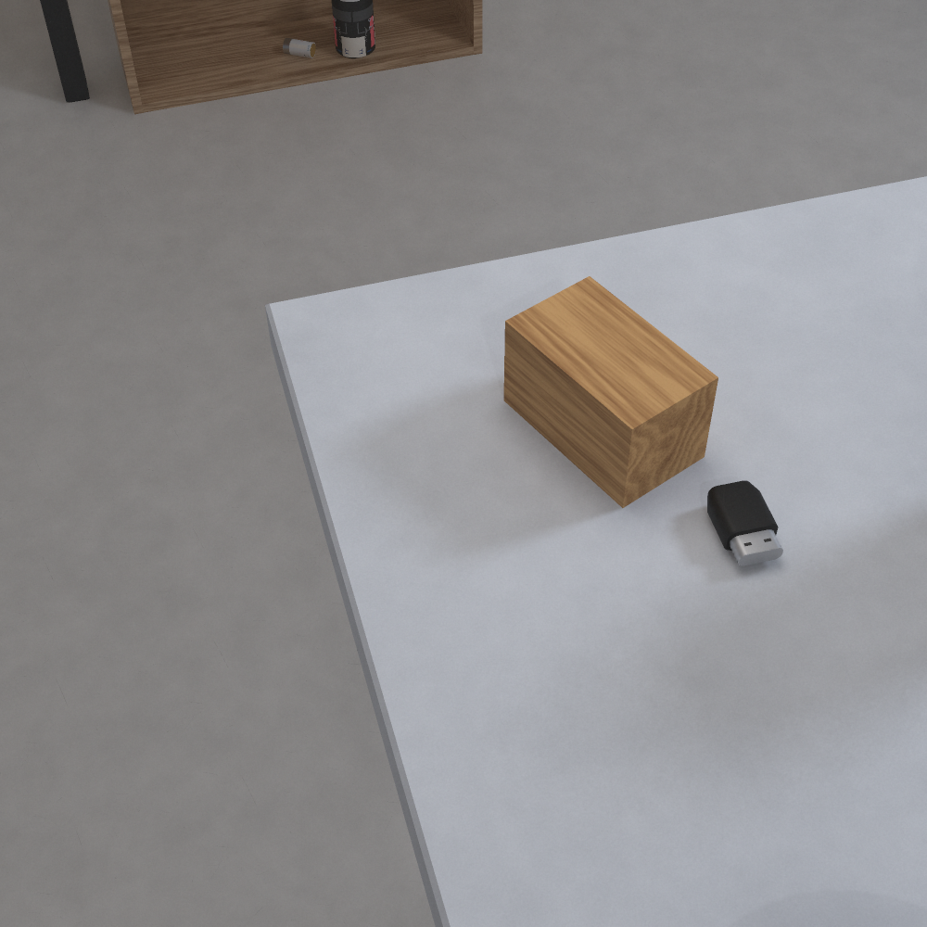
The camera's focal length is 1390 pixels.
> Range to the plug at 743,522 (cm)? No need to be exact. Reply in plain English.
Maybe 53cm.
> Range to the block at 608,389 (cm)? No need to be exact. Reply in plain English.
Maybe 53cm.
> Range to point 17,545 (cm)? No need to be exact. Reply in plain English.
Maybe 168cm.
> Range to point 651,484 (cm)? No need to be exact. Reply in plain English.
Maybe 55cm.
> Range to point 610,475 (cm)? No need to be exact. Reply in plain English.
Maybe 55cm.
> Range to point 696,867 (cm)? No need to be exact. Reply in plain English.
Maybe 45cm.
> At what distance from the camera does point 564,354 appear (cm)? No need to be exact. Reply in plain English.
Somewhere near 54cm.
